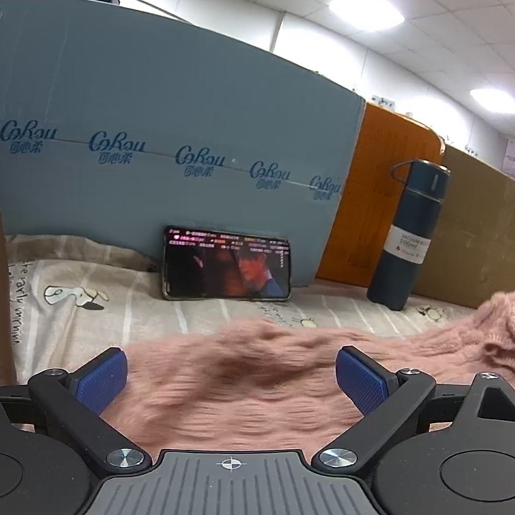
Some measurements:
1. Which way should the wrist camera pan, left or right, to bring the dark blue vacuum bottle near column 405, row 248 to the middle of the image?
Right
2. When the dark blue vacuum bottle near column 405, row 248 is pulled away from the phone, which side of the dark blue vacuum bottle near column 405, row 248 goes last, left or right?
Left
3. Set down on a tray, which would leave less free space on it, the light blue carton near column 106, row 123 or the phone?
The light blue carton
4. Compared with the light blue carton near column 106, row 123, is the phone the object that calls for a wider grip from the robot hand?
No
